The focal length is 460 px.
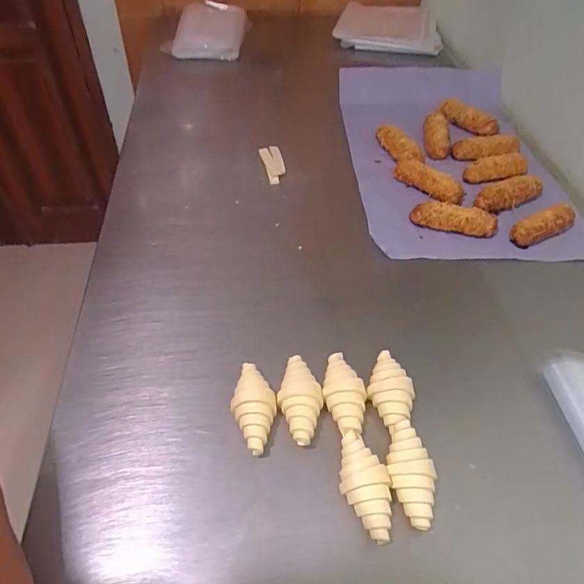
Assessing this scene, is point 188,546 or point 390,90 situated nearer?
point 188,546

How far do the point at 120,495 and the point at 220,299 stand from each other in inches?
10.77

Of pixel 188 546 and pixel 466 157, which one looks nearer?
pixel 188 546

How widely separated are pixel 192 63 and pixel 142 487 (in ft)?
3.760

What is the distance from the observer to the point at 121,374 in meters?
0.557

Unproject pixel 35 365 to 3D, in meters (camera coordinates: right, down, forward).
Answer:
(-1.154, 0.330, 2.077)

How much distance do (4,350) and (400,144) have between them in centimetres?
195.3

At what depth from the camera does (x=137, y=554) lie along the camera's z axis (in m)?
0.428

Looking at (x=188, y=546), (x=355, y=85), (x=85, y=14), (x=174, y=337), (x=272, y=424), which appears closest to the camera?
(x=188, y=546)

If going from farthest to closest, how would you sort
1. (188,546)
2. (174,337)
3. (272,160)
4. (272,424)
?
1. (272,160)
2. (174,337)
3. (272,424)
4. (188,546)

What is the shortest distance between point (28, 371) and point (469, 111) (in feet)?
6.697

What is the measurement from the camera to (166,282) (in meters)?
0.652

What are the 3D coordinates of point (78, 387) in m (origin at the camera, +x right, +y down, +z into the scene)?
(-0.252, 0.113, 0.546)

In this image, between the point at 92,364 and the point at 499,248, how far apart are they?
2.040 feet

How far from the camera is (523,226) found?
724 millimetres

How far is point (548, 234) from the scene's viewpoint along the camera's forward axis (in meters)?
0.730

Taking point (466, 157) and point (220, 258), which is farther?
point (466, 157)

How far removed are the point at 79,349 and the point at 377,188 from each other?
0.568m

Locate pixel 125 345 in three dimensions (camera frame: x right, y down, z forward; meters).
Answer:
(-0.211, 0.067, 0.585)

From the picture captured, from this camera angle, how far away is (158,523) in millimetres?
445

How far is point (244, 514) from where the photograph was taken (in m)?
0.456

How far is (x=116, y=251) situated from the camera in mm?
717

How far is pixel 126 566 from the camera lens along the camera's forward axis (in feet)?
1.381
